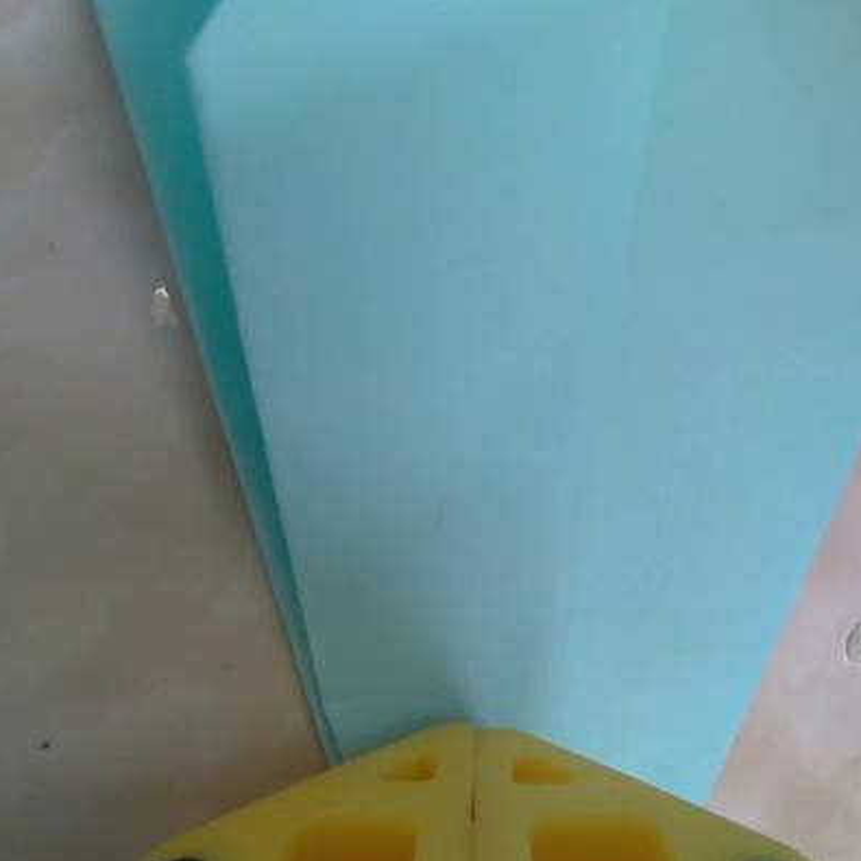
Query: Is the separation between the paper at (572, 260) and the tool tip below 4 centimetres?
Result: No
